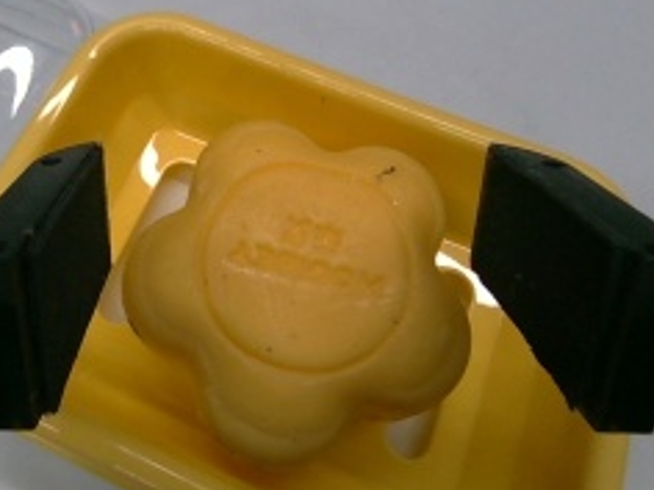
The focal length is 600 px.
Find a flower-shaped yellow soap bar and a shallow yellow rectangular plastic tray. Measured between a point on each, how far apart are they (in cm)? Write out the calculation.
Flower-shaped yellow soap bar: at (286, 289), depth ≈ 10.3 cm
Shallow yellow rectangular plastic tray: at (164, 78), depth ≈ 14.9 cm
Offset in the image plane ≈ 5.0 cm
Depth offset = 14.9 - 10.3 = 4.6 cm
Total distance = √(offset in the image plane² + depth offset²) = √(5.0² + 4.6²) = 6.8 cm
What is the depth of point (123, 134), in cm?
14.9
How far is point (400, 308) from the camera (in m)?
0.102
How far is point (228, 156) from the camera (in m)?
0.117
